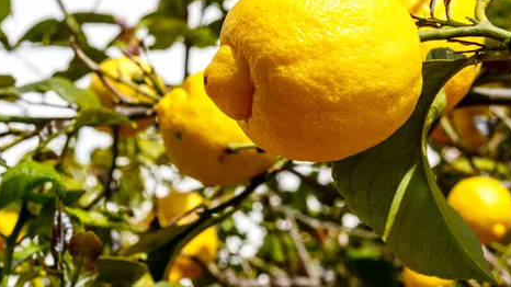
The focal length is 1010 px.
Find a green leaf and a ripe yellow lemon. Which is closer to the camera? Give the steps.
Green leaf: pixel (413, 194), depth ≈ 46.4 cm
Ripe yellow lemon: pixel (318, 64), depth ≈ 40.8 cm
Compare the depths: 40.8 < 46.4
Closer: ripe yellow lemon
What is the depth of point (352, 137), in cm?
41.2
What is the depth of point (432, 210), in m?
0.462
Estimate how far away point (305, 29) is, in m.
0.411
